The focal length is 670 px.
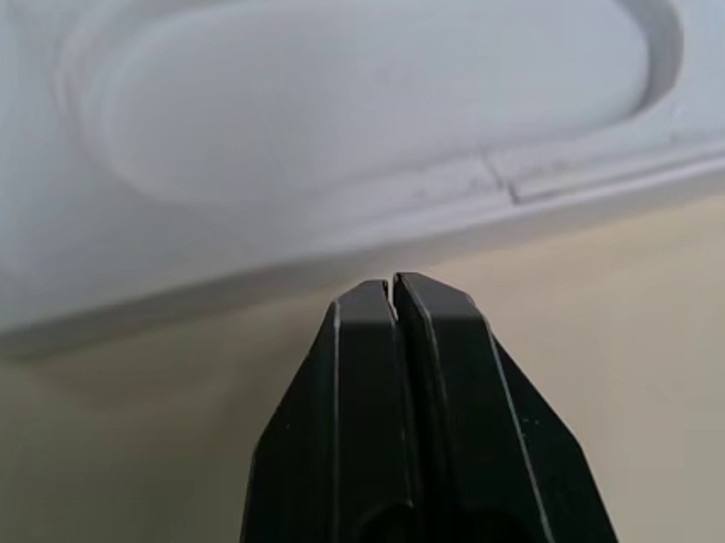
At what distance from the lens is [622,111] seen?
152 mm

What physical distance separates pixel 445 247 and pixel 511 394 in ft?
0.219

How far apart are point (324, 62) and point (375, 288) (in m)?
0.075

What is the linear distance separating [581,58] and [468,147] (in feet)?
0.135

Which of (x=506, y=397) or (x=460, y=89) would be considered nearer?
(x=506, y=397)

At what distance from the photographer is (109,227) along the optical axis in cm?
11.4

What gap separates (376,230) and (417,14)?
2.47 inches

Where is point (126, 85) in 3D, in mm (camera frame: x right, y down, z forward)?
(-48, -38, 135)

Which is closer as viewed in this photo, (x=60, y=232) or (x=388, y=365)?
(x=388, y=365)

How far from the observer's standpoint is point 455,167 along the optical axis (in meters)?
0.127

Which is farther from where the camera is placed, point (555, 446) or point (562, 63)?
point (562, 63)

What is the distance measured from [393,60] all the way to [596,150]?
0.047m

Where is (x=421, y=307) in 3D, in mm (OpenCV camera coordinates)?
(7, 4, 77)

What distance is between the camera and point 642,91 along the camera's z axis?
15.5 cm

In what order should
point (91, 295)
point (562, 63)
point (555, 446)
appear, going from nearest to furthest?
point (555, 446) → point (91, 295) → point (562, 63)

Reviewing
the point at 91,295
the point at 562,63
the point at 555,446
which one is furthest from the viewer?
the point at 562,63

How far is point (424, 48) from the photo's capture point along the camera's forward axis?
150mm

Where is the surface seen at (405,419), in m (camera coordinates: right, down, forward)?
(0.004, 0.014, 0.065)

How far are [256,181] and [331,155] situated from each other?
0.016 meters

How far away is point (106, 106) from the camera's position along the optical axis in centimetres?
13.2

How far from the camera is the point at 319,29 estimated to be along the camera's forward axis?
147 mm

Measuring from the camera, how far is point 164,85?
137 mm

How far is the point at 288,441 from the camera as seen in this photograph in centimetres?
6.4
